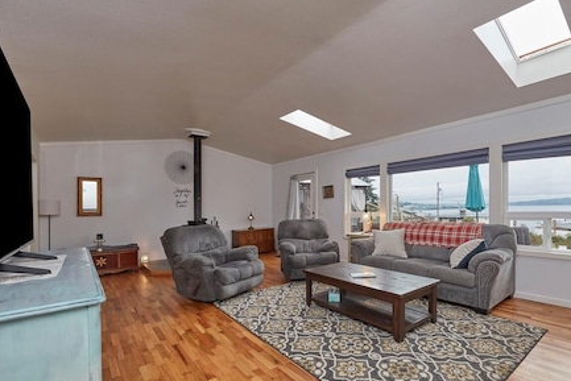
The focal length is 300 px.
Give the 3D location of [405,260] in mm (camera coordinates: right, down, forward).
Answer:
(1478, 861, 3466)

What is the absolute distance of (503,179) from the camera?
11.0 feet

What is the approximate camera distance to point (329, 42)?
8.64 ft

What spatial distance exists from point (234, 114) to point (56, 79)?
2.04 meters

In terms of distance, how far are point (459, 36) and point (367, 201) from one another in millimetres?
3321

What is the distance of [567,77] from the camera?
2646mm

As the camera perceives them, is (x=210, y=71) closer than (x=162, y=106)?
Yes

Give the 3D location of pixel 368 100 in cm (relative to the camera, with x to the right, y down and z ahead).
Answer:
(102, -106, 359)

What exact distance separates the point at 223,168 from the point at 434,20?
5194 millimetres

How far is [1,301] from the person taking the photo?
0.89 m

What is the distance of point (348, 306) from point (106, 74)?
125 inches

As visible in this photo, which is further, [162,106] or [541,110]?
[162,106]

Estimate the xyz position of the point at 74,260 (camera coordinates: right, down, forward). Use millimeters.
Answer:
(-1062, 366, 1603)

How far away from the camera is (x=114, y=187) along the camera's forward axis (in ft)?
19.1

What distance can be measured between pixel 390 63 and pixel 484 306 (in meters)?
2.49

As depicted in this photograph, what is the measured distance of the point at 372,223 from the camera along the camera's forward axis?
5107mm

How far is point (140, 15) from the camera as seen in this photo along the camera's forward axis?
85.6 inches

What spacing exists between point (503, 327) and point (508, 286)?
868 millimetres

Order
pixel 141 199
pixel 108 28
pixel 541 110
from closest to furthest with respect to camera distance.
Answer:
1. pixel 108 28
2. pixel 541 110
3. pixel 141 199

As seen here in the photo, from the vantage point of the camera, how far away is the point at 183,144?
20.6 ft

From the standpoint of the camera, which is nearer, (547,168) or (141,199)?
(547,168)

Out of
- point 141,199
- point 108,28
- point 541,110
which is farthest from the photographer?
point 141,199

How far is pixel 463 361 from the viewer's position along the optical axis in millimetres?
1882
